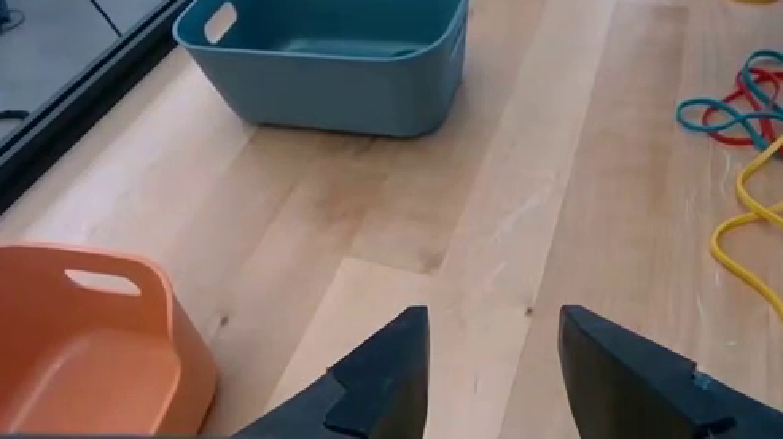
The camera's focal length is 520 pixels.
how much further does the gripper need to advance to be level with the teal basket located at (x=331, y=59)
Roughly 0.165 m
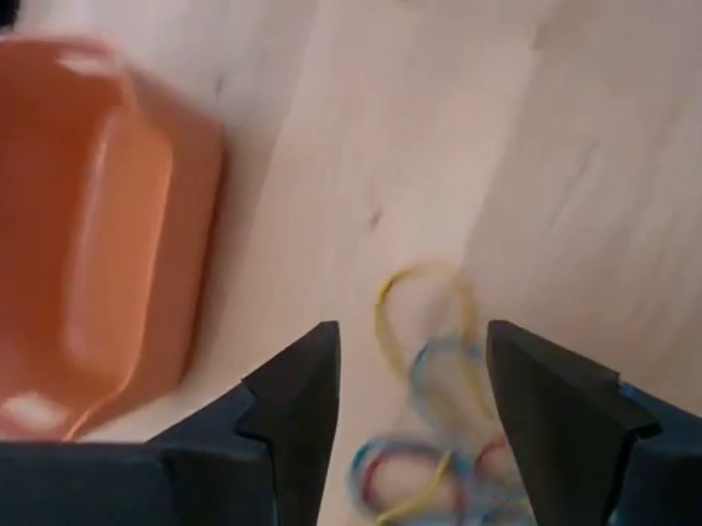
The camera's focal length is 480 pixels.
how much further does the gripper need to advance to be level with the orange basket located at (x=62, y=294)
Roughly 0.124 m
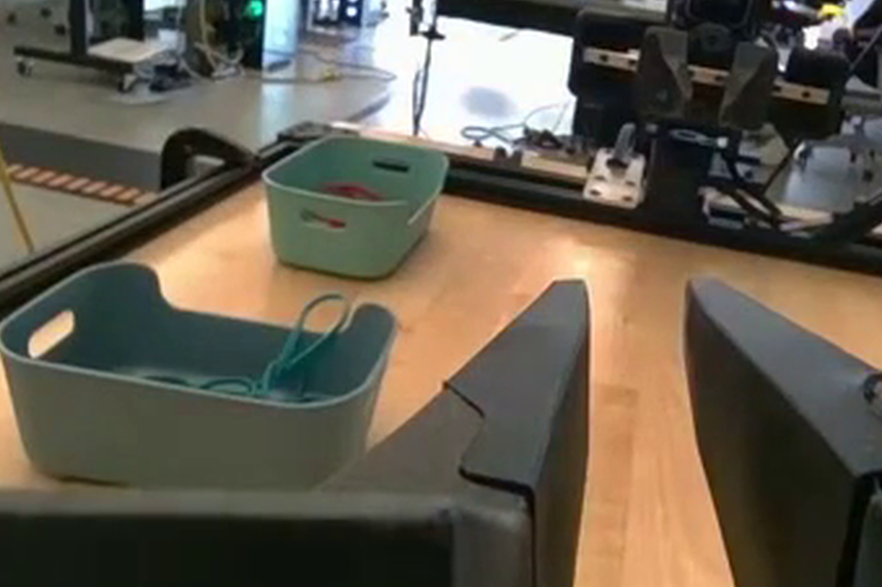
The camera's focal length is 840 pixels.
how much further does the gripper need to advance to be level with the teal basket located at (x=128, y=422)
Roughly 0.176 m
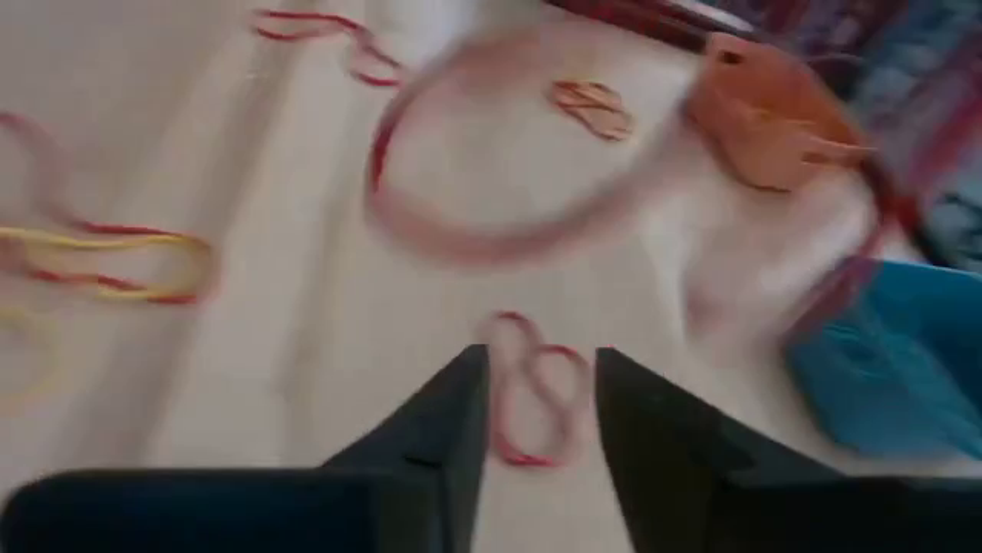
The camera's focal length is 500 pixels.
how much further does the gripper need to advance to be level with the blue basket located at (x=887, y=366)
Roughly 0.112 m
